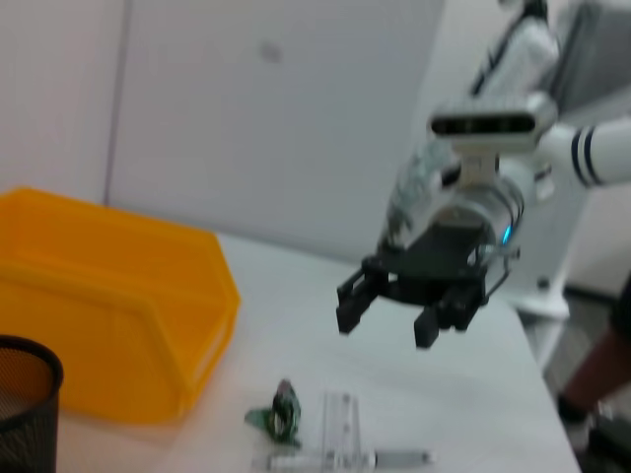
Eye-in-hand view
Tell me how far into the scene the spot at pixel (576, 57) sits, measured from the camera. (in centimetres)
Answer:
177.5 centimetres
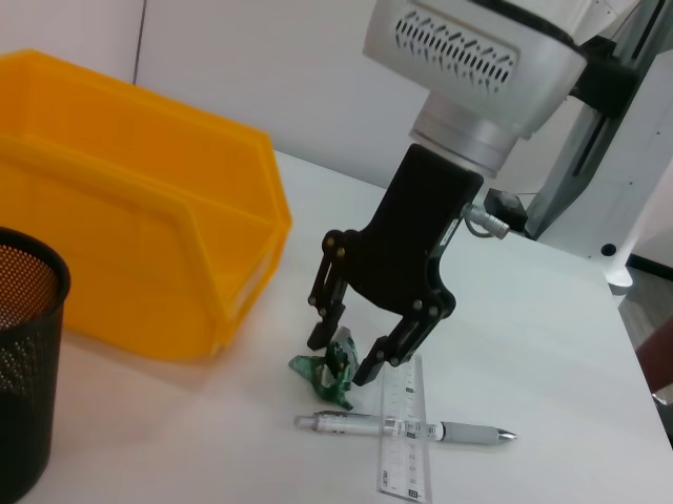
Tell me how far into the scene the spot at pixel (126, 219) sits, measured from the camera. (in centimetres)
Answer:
34.2 centimetres
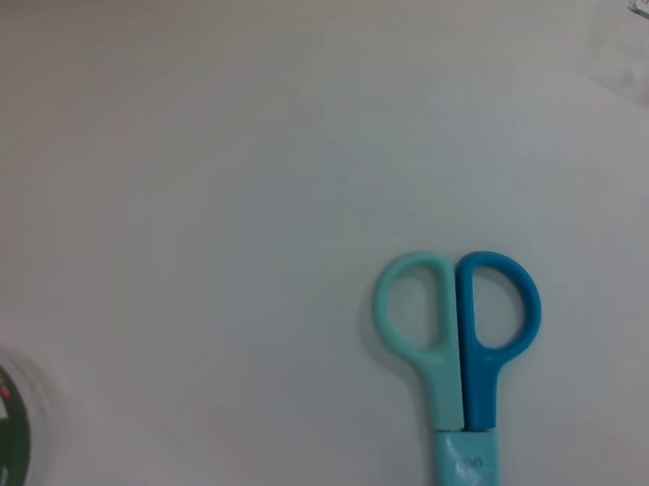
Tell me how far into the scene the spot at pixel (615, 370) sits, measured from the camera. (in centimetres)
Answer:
19.5 centimetres
